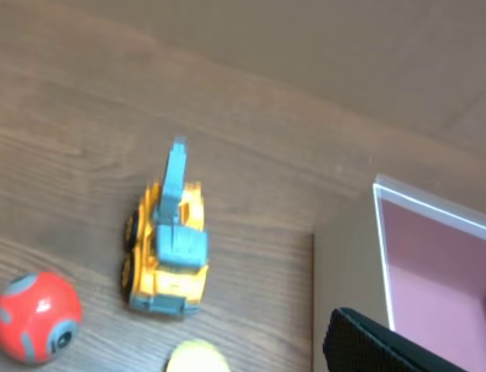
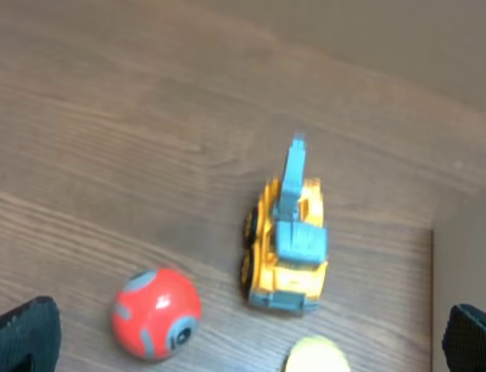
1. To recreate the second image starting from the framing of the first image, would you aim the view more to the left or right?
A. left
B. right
A
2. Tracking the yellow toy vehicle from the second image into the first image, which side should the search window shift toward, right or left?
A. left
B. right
A
